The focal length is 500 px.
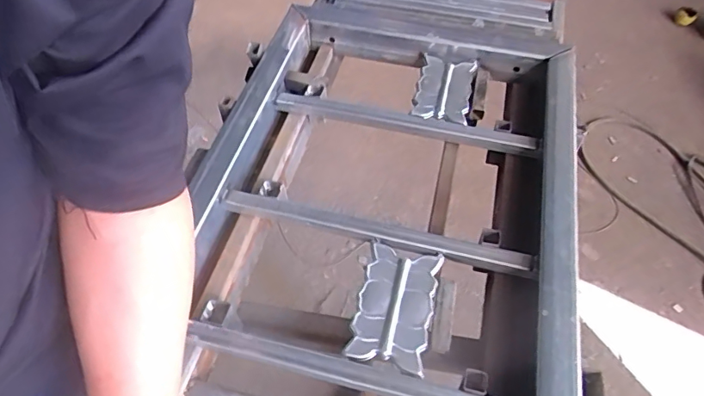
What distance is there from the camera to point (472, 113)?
2.324ft

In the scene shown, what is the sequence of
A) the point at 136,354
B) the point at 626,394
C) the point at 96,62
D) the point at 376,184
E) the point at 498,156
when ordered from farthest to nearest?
the point at 376,184 > the point at 626,394 > the point at 498,156 > the point at 136,354 > the point at 96,62

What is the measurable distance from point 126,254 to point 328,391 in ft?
2.026

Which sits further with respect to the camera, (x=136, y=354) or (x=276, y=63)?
(x=276, y=63)

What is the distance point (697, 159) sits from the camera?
2138 millimetres

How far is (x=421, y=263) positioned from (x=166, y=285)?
285 mm

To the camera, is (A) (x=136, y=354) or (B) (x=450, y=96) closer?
(A) (x=136, y=354)

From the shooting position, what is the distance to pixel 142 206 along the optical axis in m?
0.347

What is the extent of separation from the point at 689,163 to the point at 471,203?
1.132 m

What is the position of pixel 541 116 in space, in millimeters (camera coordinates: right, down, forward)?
(259, -111, 677)

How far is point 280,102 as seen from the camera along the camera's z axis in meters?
0.703

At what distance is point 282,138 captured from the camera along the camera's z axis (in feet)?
2.303

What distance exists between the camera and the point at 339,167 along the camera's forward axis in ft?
5.886

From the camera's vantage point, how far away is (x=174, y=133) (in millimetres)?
312

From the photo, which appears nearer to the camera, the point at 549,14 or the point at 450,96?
the point at 450,96

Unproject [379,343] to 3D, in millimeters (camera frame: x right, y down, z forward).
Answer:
(28, 146, 497)

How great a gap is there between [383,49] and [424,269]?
40.6cm

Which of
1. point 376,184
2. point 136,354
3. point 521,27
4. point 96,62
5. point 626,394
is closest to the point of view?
point 96,62

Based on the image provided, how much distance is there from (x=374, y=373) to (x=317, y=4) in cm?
65.9

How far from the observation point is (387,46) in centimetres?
80.0

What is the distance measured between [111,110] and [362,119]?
476 millimetres

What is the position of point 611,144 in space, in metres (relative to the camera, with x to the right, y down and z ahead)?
(1.109, -0.230, 2.119)

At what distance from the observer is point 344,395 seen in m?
0.860
